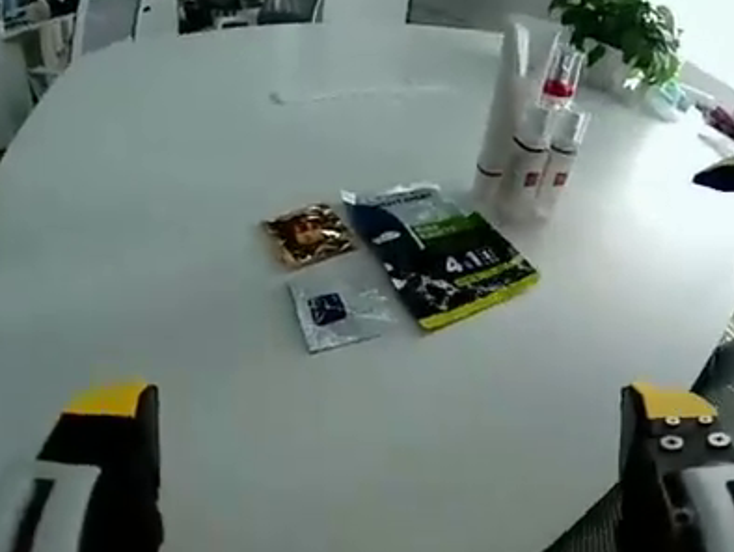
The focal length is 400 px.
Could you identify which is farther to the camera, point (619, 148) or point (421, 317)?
point (619, 148)

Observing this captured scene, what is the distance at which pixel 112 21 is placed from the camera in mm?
1162

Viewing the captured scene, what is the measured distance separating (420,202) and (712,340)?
32.2cm

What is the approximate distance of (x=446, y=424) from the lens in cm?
21.8

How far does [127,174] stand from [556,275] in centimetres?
44.1

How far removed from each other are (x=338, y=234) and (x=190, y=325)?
14.1 cm

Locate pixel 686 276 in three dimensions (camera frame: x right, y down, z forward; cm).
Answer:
(34.0, 1.6, 32.0)

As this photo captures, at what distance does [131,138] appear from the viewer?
1.366 feet

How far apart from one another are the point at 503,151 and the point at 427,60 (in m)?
0.549

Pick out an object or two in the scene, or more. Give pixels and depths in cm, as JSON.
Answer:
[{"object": "white table", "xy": [220, 271], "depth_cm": 28.5}, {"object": "silver sachet", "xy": [338, 310], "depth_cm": 27.2}, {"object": "green-and-black book", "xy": [444, 256], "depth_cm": 31.3}, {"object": "potted plant", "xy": [623, 30], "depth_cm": 68.4}, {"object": "gold sachet", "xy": [310, 234], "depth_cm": 32.3}]

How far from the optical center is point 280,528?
16.8 cm

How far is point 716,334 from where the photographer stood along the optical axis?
0.264 m

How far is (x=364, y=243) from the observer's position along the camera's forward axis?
0.321 metres

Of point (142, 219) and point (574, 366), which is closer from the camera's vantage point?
point (574, 366)

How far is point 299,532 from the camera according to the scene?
0.551 ft

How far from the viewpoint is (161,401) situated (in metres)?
0.207

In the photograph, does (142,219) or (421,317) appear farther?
(142,219)

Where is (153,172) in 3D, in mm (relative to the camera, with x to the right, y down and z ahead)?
(-231, -102, 368)
